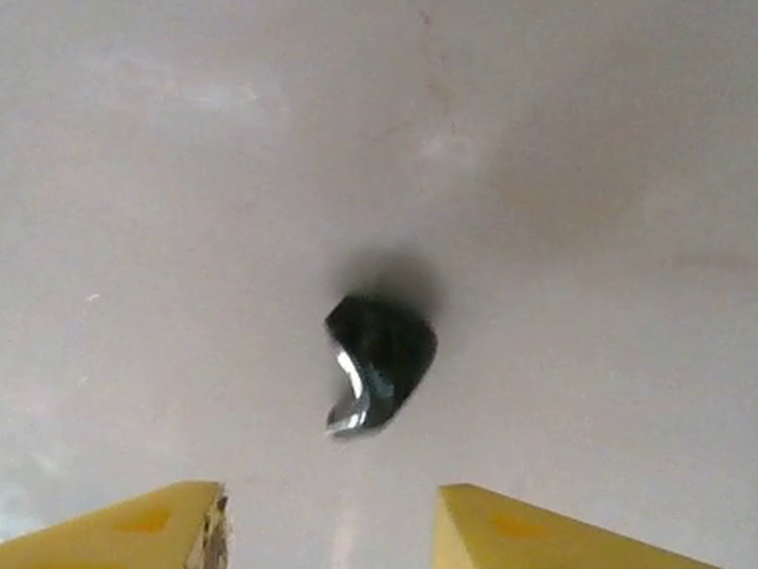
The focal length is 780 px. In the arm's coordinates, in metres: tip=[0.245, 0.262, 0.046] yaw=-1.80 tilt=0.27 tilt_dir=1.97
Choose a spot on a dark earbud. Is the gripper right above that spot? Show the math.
Dark earbud: at (379, 355)
Where the gripper would land: (362, 389)
Offset right in the image ≈ 0.002 m
Offset up in the image ≈ 0.006 m
Image right, in the arm's axes = (cos(yaw), sin(yaw)) = (cos(-1.80), sin(-1.80)) = (-0.227, -0.974)
Image up, in the arm's axes = (-sin(yaw), cos(yaw)) = (0.974, -0.227)
Move = offset right × image right + offset up × image up = 0.002 × (-0.227, -0.974) + 0.006 × (0.974, -0.227) = (0.005, -0.003) m
Goal = tip + move = (0.245, 0.262) + (0.005, -0.003) = (0.250, 0.259) m
Distance to move = √(0.005² + (-0.003)²) = 0.006 m
Lined up (within 0.02 m)? 0.006 < 0.02, so yes
